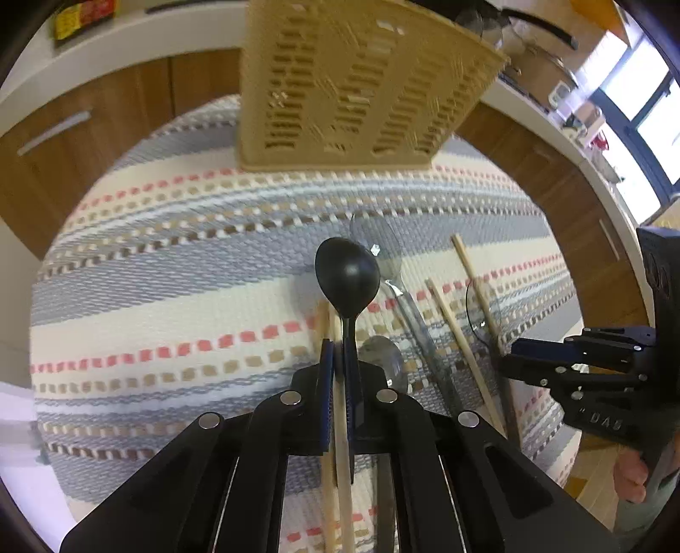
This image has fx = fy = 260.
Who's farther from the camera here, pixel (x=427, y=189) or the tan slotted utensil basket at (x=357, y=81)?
pixel (x=427, y=189)
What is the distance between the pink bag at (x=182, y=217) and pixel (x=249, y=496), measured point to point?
There isn't a pink bag in this view.
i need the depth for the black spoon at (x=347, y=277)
12.8cm
